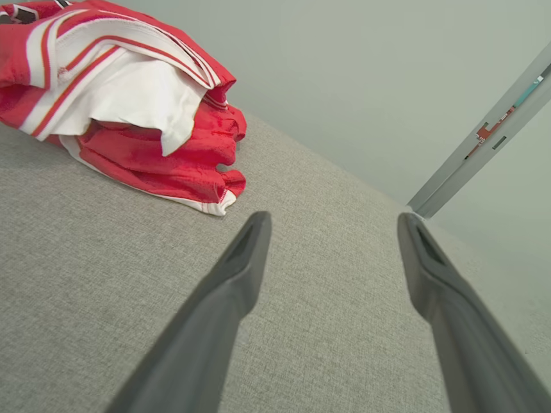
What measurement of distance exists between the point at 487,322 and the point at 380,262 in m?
0.257

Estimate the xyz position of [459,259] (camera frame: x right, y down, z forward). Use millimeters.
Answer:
(250, 73, 394)

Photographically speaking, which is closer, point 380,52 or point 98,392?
point 98,392

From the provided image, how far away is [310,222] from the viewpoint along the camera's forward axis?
312mm

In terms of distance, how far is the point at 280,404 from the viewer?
186 millimetres

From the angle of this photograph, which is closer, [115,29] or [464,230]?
[115,29]

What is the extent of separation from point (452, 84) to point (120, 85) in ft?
1.990

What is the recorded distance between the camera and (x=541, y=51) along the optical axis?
51.2 cm

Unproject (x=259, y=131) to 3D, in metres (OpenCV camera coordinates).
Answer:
(-0.020, -0.100, 0.425)

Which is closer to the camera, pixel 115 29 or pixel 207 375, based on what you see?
pixel 207 375

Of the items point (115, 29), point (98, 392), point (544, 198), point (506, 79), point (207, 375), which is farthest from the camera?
point (544, 198)

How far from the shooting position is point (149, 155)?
0.832ft

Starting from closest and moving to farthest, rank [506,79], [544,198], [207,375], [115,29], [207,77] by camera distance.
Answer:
[207,375] → [115,29] → [207,77] → [506,79] → [544,198]

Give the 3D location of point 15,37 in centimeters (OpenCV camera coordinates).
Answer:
(-16.5, -10.8, 21.2)

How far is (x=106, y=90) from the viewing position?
23.9 cm

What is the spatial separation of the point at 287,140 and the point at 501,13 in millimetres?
477

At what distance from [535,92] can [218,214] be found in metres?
0.673

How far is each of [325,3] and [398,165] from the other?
1.231 feet

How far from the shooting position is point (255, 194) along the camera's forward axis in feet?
1.015

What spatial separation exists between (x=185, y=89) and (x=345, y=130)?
0.497 metres

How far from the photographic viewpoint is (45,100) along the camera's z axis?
0.225m

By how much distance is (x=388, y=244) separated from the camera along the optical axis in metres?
0.341

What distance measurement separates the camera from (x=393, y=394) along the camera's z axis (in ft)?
0.699
